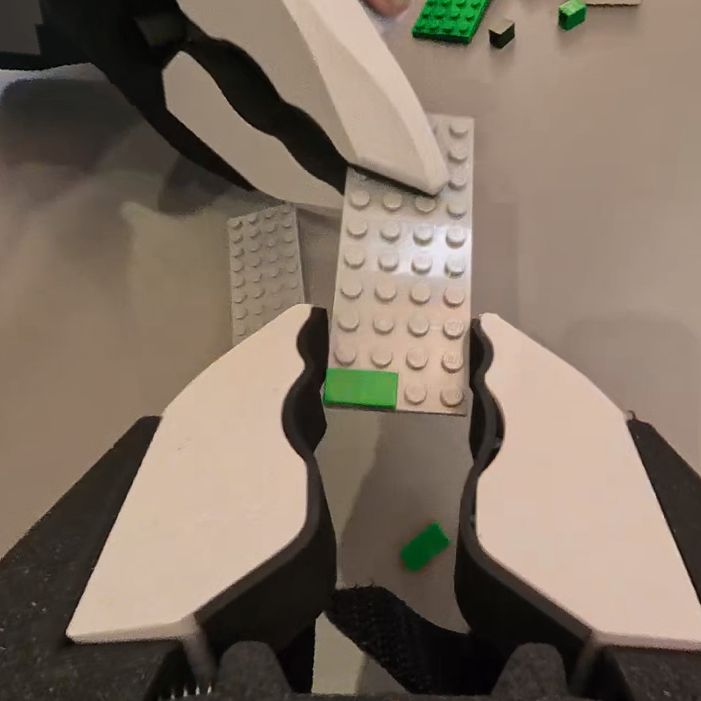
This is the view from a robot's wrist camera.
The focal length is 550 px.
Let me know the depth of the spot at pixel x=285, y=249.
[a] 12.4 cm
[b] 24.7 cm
b

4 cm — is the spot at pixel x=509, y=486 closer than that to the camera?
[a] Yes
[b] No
b

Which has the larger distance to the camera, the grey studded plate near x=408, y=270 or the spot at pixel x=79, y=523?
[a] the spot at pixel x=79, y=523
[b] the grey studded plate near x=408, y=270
b

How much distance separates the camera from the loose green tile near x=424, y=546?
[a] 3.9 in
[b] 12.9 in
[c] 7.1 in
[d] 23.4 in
c

